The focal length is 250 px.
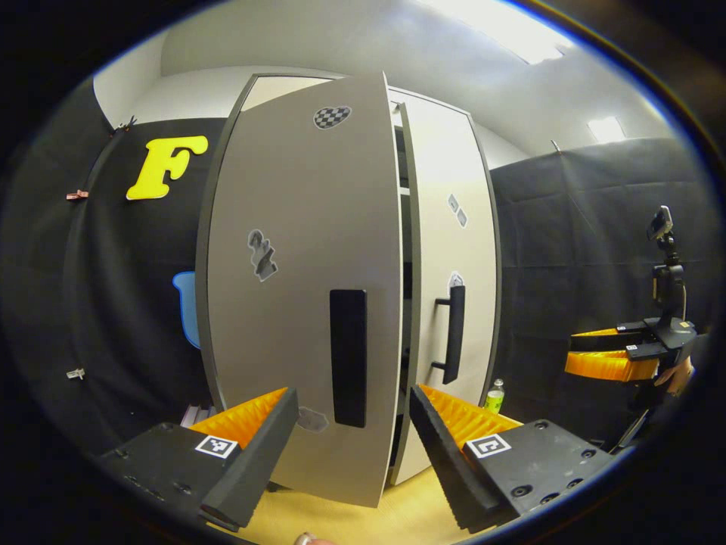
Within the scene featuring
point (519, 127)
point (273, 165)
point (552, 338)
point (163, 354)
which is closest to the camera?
point (273, 165)

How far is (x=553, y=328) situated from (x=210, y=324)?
4.237 ft

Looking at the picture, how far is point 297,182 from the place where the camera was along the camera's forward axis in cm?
26.0

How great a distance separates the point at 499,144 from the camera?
2.325 metres

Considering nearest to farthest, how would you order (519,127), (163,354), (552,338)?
1. (163,354)
2. (552,338)
3. (519,127)

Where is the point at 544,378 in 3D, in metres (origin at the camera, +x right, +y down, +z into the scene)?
(0.908, 0.584, 0.833)

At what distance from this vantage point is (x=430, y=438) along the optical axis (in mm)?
89

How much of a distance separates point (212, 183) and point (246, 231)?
0.135m

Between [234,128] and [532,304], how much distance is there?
4.413ft

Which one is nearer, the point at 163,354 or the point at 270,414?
the point at 270,414

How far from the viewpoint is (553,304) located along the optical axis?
889 mm

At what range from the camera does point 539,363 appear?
2.888ft

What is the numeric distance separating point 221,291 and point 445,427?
1.008ft

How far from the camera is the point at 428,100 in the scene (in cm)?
45.7

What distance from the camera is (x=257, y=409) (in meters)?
0.107

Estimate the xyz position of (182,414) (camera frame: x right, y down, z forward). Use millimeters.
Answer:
(-693, 623, 577)

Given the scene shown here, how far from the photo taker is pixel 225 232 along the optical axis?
287 mm

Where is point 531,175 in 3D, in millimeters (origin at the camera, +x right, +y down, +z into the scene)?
(895, -581, 957)

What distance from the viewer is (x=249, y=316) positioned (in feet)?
0.883

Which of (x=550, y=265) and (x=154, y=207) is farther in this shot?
(x=550, y=265)

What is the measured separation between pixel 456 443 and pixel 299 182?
29.8 centimetres

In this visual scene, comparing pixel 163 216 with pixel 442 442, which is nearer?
pixel 442 442

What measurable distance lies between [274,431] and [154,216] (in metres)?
0.912
